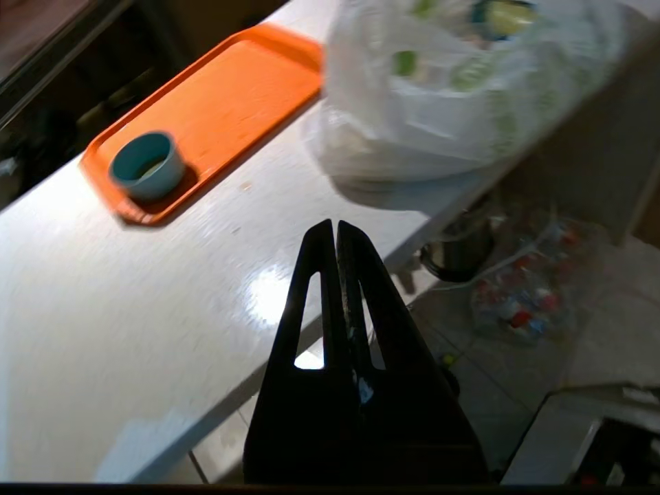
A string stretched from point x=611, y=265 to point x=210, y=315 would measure 109 centimeters.
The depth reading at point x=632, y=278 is 115 centimeters.
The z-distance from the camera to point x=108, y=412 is 44 centimeters.
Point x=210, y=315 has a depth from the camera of 47 centimeters.
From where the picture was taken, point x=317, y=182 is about 52 centimeters away.
